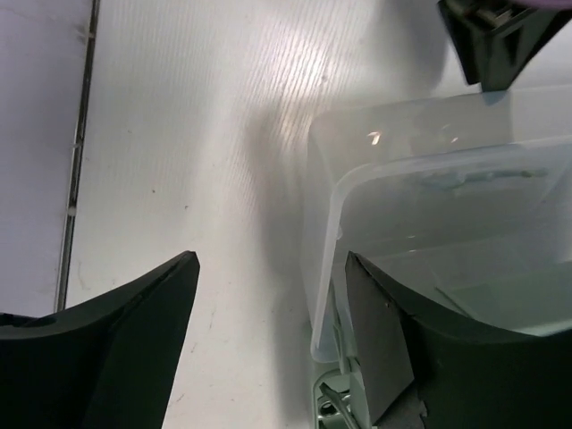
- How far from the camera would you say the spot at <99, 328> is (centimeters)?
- Its depth is about 7.2 centimeters.
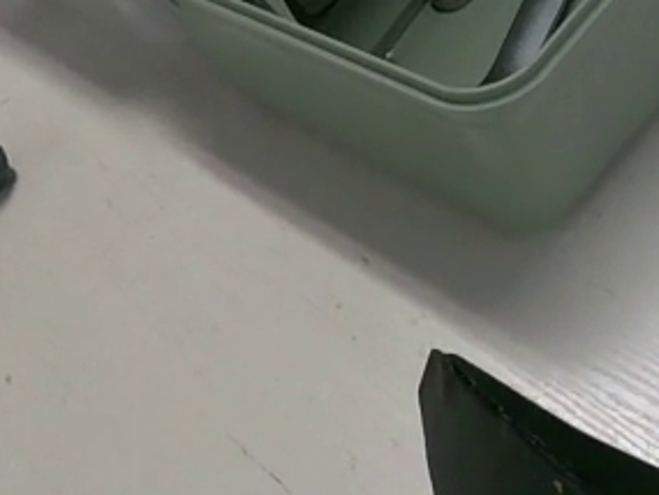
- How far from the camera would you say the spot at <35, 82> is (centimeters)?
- Its depth is about 52.1 centimeters.
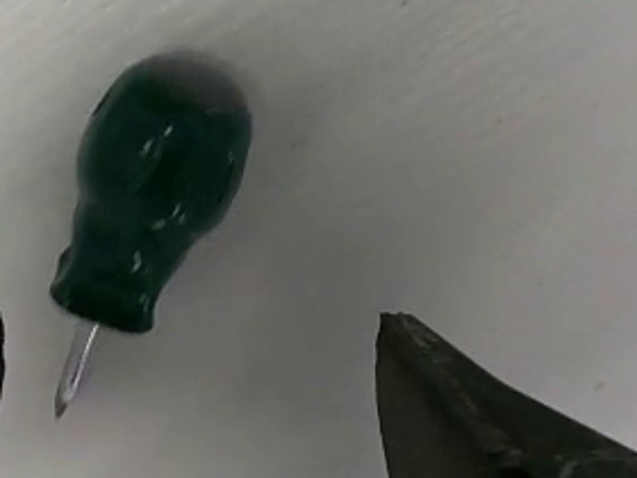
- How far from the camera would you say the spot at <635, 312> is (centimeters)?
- Its depth is about 24.0 centimeters.
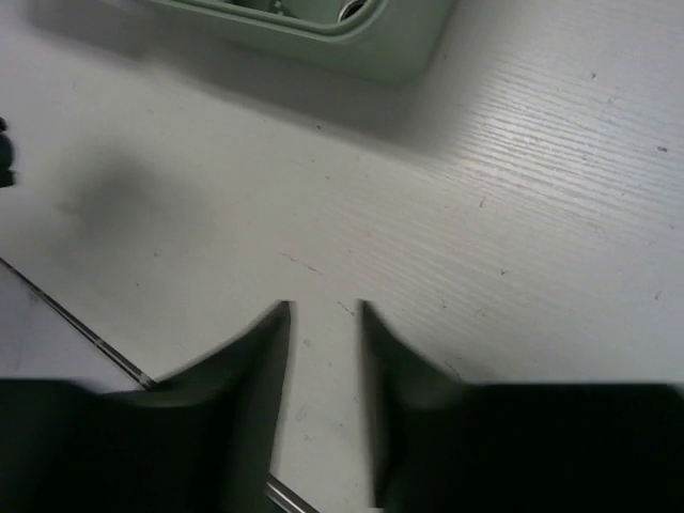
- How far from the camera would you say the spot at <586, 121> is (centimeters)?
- Its depth is about 22.1 centimeters.
